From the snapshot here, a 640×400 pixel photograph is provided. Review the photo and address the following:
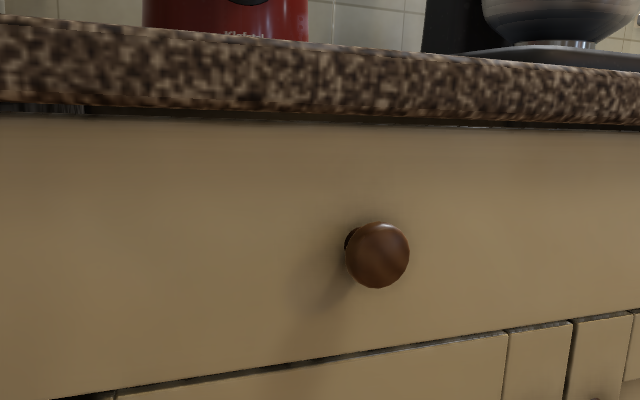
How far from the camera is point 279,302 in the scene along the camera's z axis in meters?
0.304

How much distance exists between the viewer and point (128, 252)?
26.5cm

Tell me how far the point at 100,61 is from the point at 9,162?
0.069 m

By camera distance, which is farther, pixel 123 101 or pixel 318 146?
pixel 318 146

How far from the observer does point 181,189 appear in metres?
0.269

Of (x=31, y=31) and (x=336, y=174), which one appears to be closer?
(x=31, y=31)

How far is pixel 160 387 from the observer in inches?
11.42

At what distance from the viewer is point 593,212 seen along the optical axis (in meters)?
0.387

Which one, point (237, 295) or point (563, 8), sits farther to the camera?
point (563, 8)

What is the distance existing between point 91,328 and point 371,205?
0.587ft

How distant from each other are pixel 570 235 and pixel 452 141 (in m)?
0.140

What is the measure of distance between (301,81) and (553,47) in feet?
1.151

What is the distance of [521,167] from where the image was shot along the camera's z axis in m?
0.352

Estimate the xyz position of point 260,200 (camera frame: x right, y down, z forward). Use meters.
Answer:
(-0.035, 0.000, 0.286)

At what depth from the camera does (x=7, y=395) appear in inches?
10.14

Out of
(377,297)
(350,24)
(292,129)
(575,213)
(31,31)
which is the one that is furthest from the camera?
(350,24)

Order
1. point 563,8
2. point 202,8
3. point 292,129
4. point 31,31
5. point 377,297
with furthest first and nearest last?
point 563,8 > point 202,8 > point 377,297 > point 292,129 > point 31,31

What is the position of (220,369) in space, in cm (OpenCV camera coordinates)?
(-6.1, 10.4, 29.8)

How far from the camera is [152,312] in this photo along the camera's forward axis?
27.6 centimetres

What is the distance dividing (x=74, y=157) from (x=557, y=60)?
0.451 m

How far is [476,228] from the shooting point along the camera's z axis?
1.141ft

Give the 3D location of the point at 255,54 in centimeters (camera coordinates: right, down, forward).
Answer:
(-3.3, -7.5, 24.9)

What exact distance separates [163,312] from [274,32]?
0.275 metres
